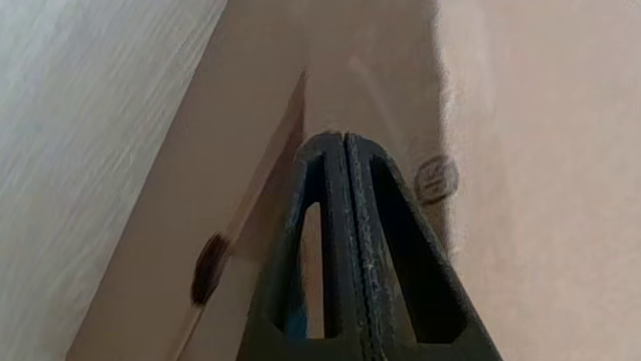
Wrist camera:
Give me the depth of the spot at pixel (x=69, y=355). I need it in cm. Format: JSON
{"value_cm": 35.2}
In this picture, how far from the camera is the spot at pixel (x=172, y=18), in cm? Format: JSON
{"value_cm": 30.3}
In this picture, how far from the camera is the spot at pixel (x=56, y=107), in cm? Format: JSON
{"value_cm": 30.1}
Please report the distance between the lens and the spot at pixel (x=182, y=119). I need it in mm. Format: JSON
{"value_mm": 308}
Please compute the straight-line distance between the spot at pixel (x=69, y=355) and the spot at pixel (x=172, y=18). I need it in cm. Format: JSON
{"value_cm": 20.0}
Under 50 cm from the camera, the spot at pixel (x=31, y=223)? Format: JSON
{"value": true}
